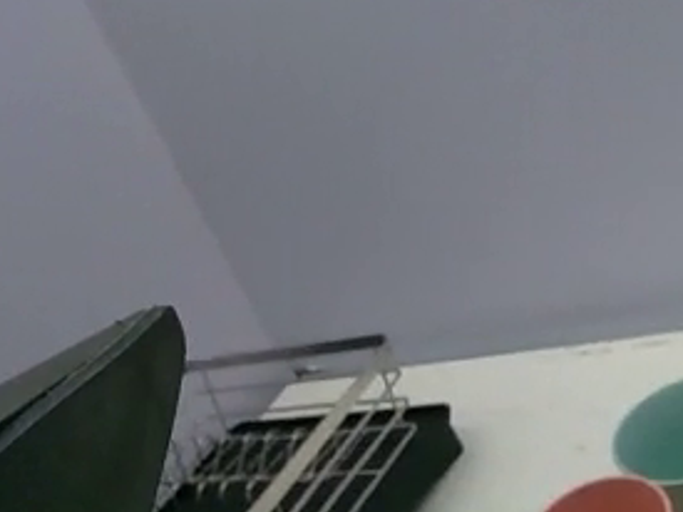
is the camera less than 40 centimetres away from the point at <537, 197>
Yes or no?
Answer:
no
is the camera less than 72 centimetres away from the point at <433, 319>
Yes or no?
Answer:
no
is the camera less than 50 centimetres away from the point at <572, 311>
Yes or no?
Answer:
no
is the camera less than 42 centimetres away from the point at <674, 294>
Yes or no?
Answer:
no
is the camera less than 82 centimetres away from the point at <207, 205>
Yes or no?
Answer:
no
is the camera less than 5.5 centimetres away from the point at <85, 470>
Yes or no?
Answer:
no
